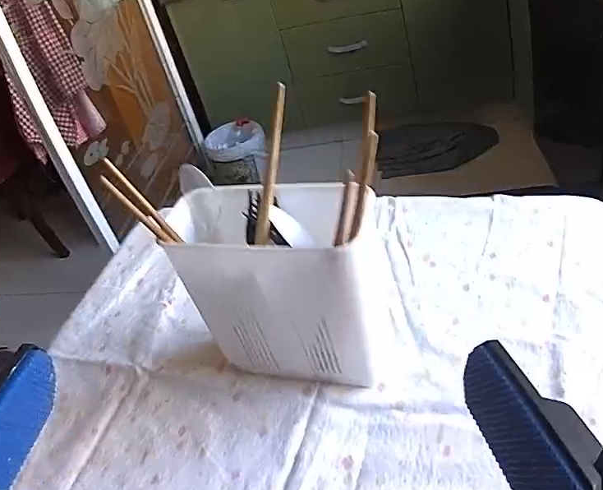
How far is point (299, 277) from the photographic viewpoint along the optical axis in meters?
0.314

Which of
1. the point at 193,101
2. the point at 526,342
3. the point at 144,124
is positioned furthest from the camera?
the point at 193,101

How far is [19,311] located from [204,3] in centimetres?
137.8

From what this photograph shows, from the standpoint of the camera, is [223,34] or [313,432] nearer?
[313,432]

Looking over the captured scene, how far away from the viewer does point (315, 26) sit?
1750 mm

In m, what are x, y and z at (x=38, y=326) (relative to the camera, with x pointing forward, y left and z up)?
(1.642, 0.943, -0.310)

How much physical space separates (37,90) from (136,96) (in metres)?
0.531

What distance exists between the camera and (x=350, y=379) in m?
0.388

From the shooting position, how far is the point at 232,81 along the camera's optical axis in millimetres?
1938

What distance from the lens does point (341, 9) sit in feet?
5.557

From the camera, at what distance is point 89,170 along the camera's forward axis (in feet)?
4.292

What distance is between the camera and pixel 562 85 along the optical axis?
123.7 cm

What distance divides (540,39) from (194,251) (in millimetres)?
1409

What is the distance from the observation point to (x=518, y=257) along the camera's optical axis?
45.3 centimetres

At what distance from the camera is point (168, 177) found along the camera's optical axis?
1.763 metres

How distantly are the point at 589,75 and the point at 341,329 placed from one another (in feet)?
3.392

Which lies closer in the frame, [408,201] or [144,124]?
[408,201]

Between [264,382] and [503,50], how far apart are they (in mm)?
1752

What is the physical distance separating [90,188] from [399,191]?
3.379ft

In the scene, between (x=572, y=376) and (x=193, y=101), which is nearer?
(x=572, y=376)

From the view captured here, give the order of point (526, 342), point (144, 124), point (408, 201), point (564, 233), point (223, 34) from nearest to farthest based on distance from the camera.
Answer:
point (526, 342) < point (564, 233) < point (408, 201) < point (144, 124) < point (223, 34)

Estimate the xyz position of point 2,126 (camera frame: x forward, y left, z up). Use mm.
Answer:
(1556, 1067, 418)

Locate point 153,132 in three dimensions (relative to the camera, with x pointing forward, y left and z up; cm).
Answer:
(167.1, 51.1, 38.7)
